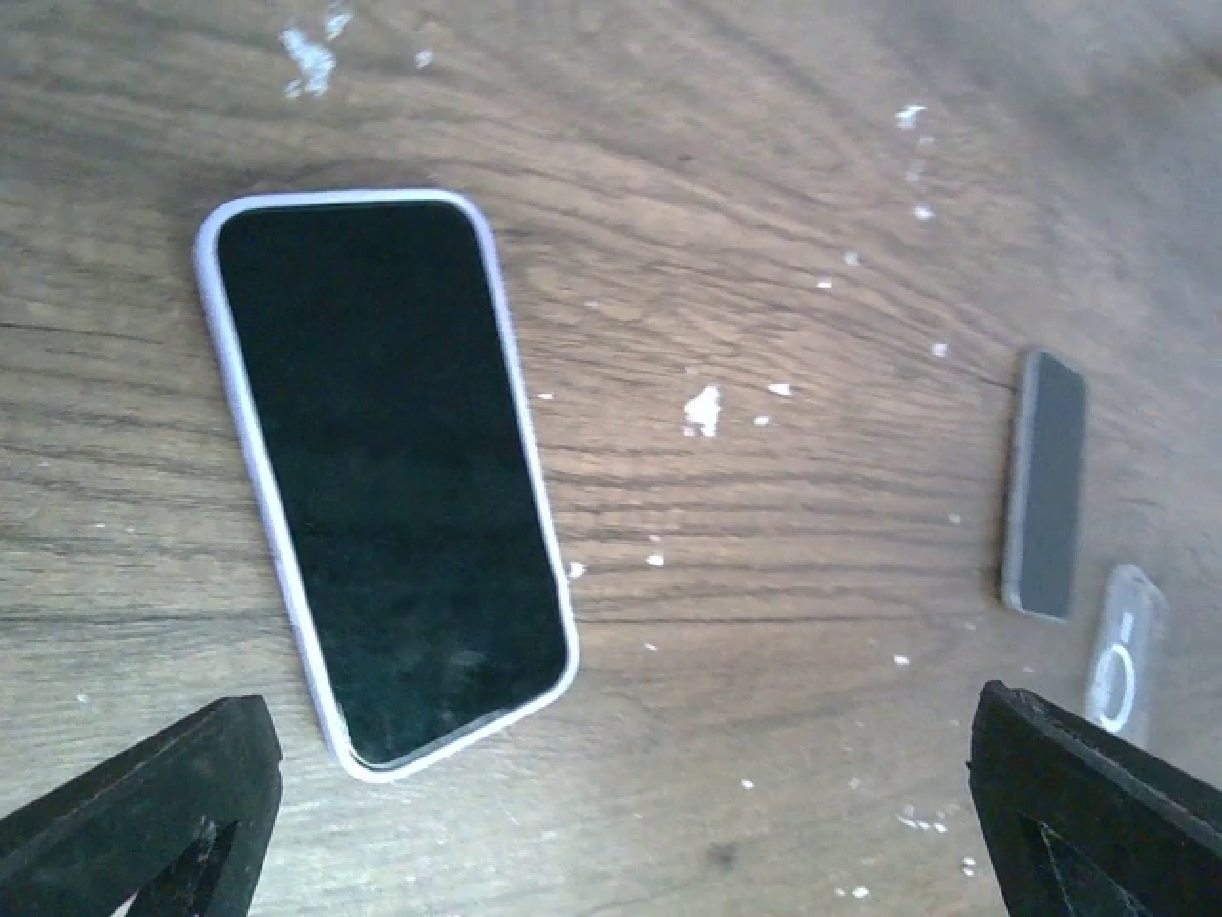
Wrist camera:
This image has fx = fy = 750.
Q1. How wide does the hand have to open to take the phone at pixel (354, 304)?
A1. That'd be about 0.075 metres.

